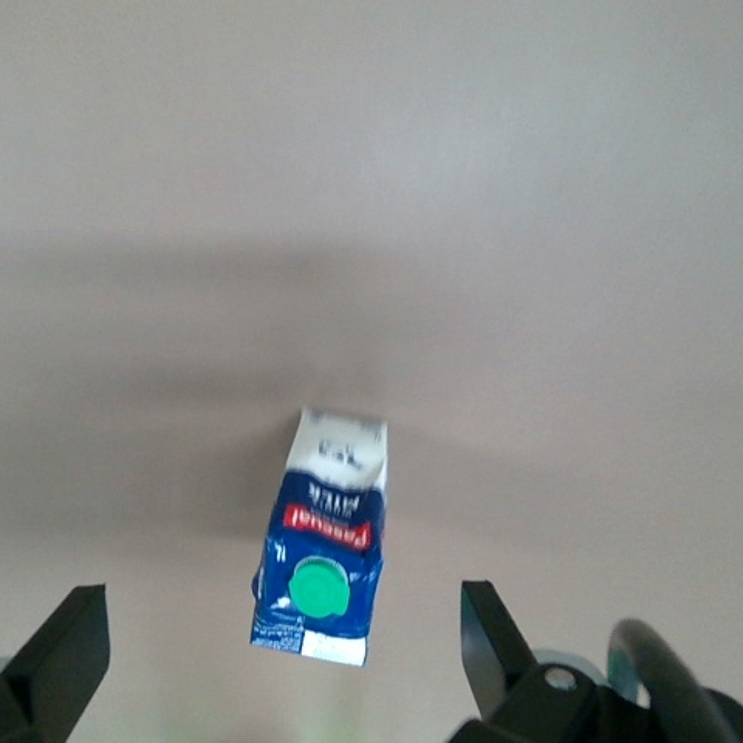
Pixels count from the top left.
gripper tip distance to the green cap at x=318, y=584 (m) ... 0.192
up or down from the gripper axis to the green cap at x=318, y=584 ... down
